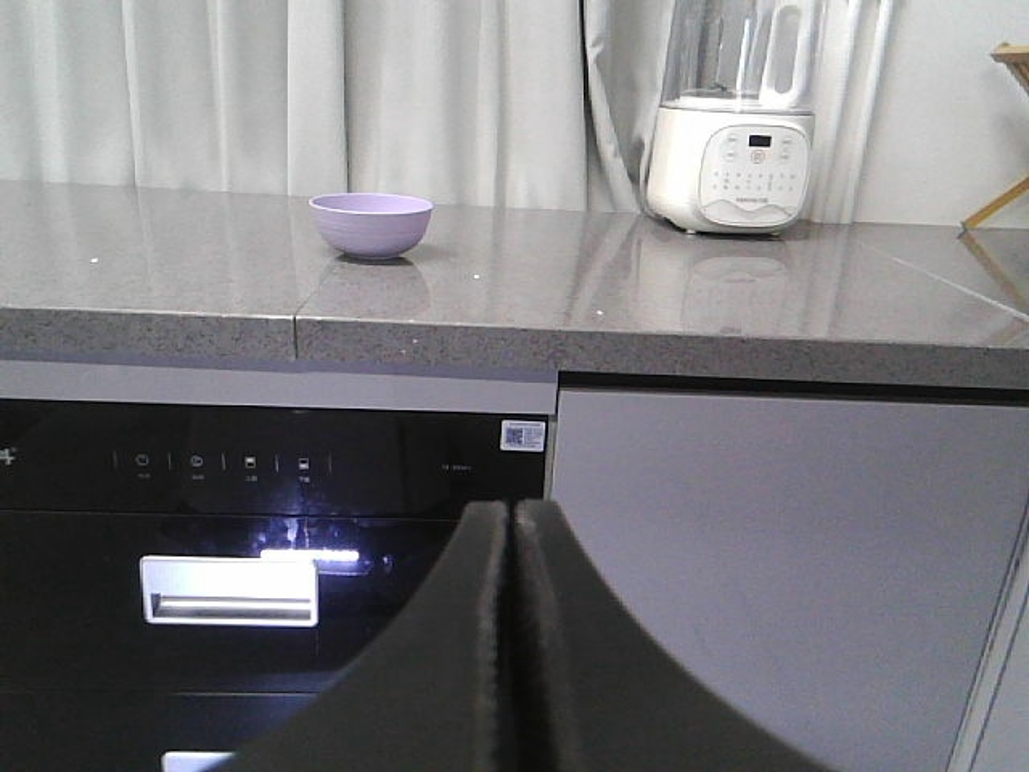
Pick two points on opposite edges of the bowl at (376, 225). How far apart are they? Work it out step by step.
Physical size ≈ 11.5 cm
Edges: (317, 225), (426, 225)
Apparent size = 426 − 317 = 109 px
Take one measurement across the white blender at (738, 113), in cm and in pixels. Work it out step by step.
Physical size ≈ 20.0 cm
Edges: (661, 107), (812, 120)
Apparent size = √((812 − 661)² + (120 − 107)²) = 152 px
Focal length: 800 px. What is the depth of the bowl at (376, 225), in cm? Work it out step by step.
Distance = focal length × physical size ÷ apparent size = 800 × 11.5 ÷ 109 = 84.4 cm
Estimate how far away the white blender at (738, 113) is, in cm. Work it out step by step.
Distance = focal length × physical size ÷ apparent size = 800 × 20.0 ÷ 152 = 105.3 cm
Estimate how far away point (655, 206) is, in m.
1.17
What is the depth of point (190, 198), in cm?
119.6
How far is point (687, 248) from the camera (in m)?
1.03
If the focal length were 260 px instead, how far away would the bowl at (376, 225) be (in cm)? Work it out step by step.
Distance = focal length × physical size ÷ apparent size = 260 × 11.5 ÷ 109 = 27.4 cm
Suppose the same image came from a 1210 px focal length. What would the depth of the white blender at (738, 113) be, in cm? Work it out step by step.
Distance = focal length × physical size ÷ apparent size = 1210 × 20.0 ÷ 152 = 159.2 cm
